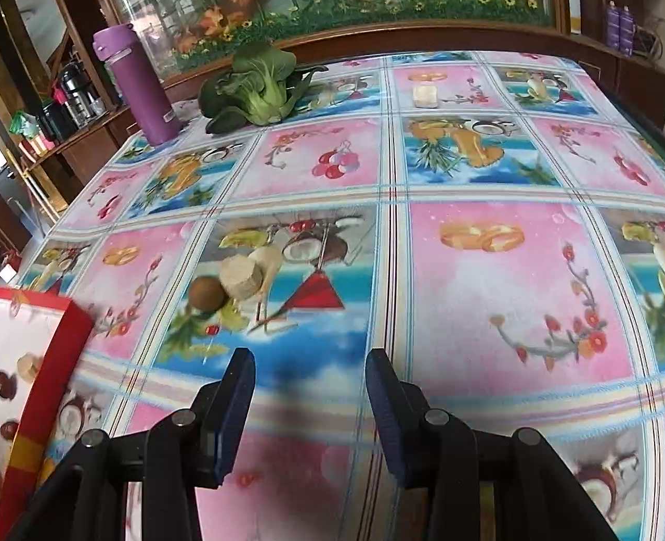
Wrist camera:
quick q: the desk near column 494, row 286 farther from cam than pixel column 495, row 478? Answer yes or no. yes
